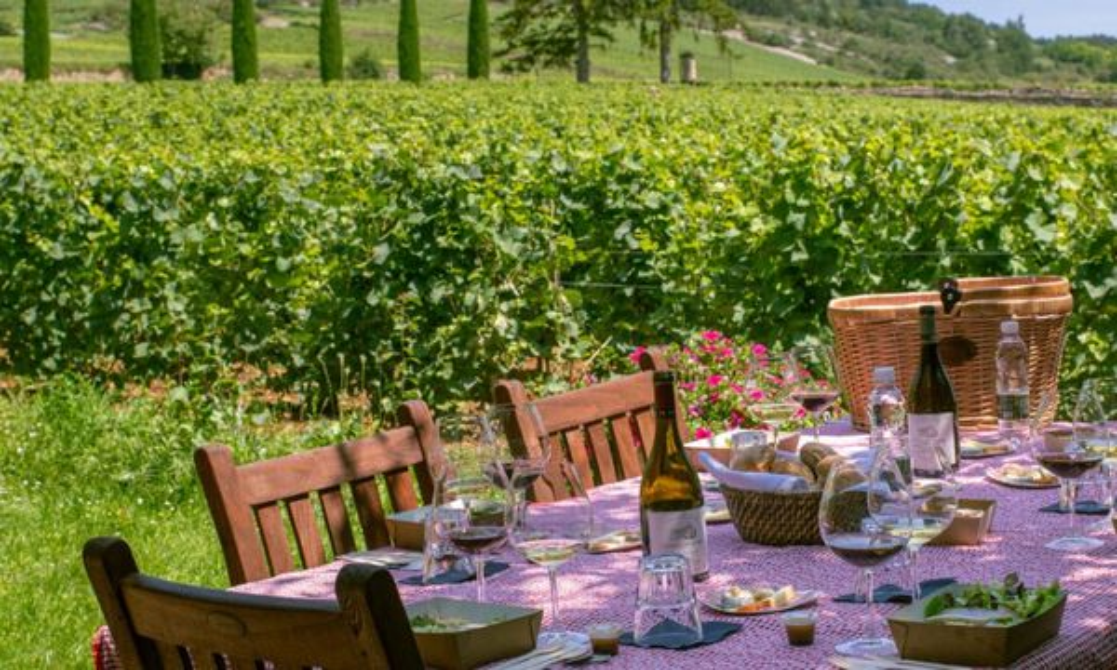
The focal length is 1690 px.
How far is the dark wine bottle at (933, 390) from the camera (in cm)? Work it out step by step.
Opposite edges: (926, 305), (936, 476)
True size ≈ 39.8 cm
Size in pixels = sqrt((936 - 926)^2 + (476 - 305)^2) = 171 px
Depth = focal length * true size / size in pixels = 1690 * 39.8 / 171 = 393.3 cm
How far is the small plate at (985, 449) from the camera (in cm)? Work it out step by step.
Opposite edges: (960, 448), (1011, 448)
True size ≈ 12.9 cm
Size in pixels = 1011 - 960 = 51 px
Depth = focal length * true size / size in pixels = 1690 * 12.9 / 51 = 427.5 cm
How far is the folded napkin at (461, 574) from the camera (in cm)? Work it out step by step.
Opposite edges: (402, 583), (508, 563)
True size ≈ 20.7 cm
Size in pixels = sqrt((508 - 402)^2 + (583 - 563)^2) = 108 px
Depth = focal length * true size / size in pixels = 1690 * 20.7 / 108 = 323.9 cm
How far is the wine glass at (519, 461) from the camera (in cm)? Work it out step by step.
Opposite edges: (525, 401), (525, 538)
True size ≈ 27.7 cm
Size in pixels = 538 - 401 = 137 px
Depth = focal length * true size / size in pixels = 1690 * 27.7 / 137 = 341.7 cm
